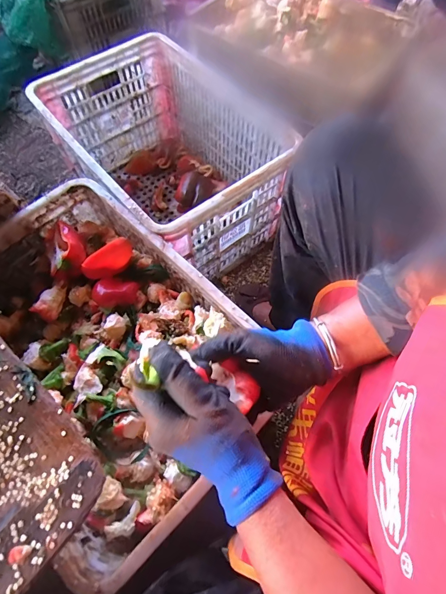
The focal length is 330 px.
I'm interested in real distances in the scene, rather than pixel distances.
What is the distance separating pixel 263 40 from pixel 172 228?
2.037ft

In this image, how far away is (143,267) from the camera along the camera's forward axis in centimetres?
59.1

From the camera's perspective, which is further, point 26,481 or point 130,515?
point 130,515

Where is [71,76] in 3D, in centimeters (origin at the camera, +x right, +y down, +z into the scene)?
(-34.4, -49.9, 74.1)

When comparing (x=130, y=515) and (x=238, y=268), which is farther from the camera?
(x=238, y=268)

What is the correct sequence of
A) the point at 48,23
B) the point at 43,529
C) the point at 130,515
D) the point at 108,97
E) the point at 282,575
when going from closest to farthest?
the point at 282,575
the point at 43,529
the point at 130,515
the point at 108,97
the point at 48,23

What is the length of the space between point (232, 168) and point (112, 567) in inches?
32.83

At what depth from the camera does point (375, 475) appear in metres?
0.242

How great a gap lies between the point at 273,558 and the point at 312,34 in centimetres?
104.2

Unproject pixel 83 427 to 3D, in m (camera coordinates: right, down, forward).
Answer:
(-0.208, 0.194, 0.486)

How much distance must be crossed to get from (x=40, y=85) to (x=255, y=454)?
0.857 m

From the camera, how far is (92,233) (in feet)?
2.107

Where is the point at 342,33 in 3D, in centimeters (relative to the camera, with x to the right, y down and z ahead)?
(30.3, -66.6, 82.9)

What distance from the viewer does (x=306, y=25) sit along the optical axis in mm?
827

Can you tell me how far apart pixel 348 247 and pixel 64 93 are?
0.752m

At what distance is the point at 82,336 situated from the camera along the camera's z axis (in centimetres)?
57.6

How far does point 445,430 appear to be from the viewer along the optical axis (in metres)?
0.174

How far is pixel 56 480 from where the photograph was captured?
0.322 metres

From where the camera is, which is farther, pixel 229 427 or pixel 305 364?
pixel 305 364

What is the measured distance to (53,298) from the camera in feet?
1.888

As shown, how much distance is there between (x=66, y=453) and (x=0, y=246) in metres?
0.404

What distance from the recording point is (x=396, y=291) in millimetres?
317

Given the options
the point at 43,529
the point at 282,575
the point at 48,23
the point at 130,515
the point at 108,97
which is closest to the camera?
the point at 282,575
